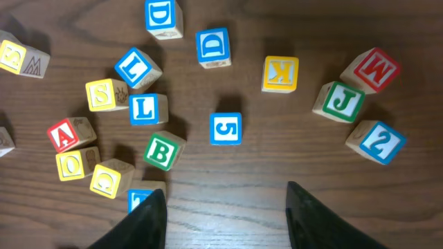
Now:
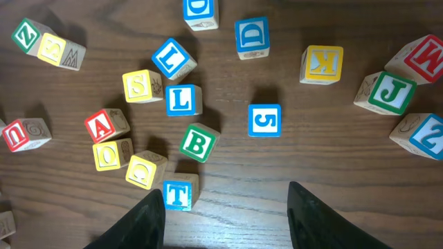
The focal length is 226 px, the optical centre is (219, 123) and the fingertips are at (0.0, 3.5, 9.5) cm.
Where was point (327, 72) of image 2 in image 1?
[284, 82]
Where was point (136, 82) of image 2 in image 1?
[100, 91]
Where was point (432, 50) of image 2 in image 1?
[378, 62]
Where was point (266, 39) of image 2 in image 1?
[226, 49]
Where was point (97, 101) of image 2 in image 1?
[63, 109]
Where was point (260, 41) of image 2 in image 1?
[220, 51]
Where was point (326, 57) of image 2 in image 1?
[282, 68]
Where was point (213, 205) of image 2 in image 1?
[180, 211]
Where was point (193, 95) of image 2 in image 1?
[156, 104]
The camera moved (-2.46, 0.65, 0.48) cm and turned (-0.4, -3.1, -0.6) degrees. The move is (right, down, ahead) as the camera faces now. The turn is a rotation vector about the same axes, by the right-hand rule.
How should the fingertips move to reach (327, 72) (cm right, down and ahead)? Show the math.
Match in image 1: (284, 82)
Lens distortion: small
Without the rotation = (284, 82) rotated by (0.4, 3.1, 0.6) degrees = (298, 80)
Shift in x = 298 - 327 = -29 px
Pixels from centre = 298 - 219 = 79 px
Depth = (focal length × move right - pixels from centre × move ahead) / shift = (226 × (-2.46) - 79 × 0.48) / (-29) = (-555.96 - 37.92) / (-29) = -593.88 / (-29) = 20.5 cm
Right of the camera = (x - centre x) × depth / focal length = (327 - 219) × 20.5 / 226 = 9.8 cm
Down from the camera = (y - centre y) × depth / focal length = (72 - 123) × 20.5 / 226 = -4.6 cm
Offset = (right, down, depth) - fingertips = (9.8, -4.6, 20.5) - (0.0, 3.5, 9.5) = (9.8, -8.1, 11.0) cm
Between the fingers? no
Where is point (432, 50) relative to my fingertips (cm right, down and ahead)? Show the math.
Match in image 1: (378, 62)
Lens distortion: small
Without the rotation = (378, 62) rotated by (0.4, 3.1, 0.6) degrees = (398, 60)
Shift in x = 398 - 432 = -34 px
Pixels from centre = 398 - 219 = 179 px
Depth = (focal length × move right - pixels from centre × move ahead) / shift = (226 × (-2.46) - 179 × 0.48) / (-34) = (-555.96 - 85.92) / (-34) = -641.88 / (-34) = 18.9 cm
Right of the camera ≈ 18.1 cm
Down from the camera ≈ -6.2 cm
Offset = (right, down, depth) - fingertips = (18.1, -6.2, 18.9) - (0.0, 3.5, 9.5) = (18.1, -9.7, 9.4) cm
Between the fingers? no
